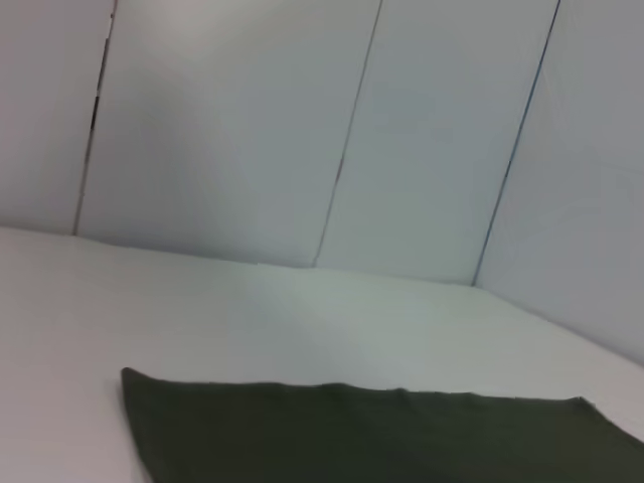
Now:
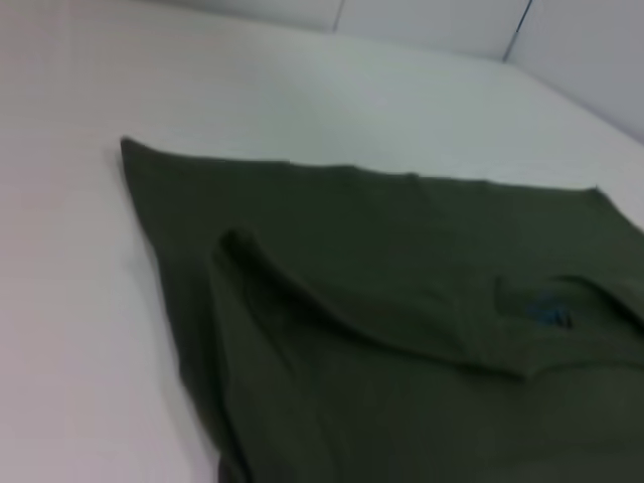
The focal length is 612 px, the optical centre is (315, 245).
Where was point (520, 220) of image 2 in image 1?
[511, 432]
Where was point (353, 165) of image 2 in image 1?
[342, 383]
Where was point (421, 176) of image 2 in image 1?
[409, 391]
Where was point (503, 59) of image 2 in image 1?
[472, 284]
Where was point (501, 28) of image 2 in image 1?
[466, 257]
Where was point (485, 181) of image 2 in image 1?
[470, 394]
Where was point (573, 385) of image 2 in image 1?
out of view
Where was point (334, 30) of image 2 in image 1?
[316, 265]
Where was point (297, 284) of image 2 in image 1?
out of view
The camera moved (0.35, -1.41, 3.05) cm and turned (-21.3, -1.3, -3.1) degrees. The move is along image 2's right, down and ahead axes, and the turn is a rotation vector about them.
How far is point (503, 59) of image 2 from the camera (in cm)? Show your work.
Match in image 1: (472, 284)
Lens distortion: small
Corrected for the turn = (472, 284) rotated by (21.3, 1.3, 3.1) degrees = (498, 59)
Parallax in x = 498 − 503 = -5 px, too small to triangulate
Depth ≈ 118.3 cm
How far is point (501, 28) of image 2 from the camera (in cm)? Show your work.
Match in image 1: (466, 257)
Lens distortion: small
Corrected for the turn = (466, 257) rotated by (21.3, 1.3, 3.1) degrees = (496, 29)
Parallax in x = 496 − 501 = -5 px, too small to triangulate
Depth ≈ 112.8 cm
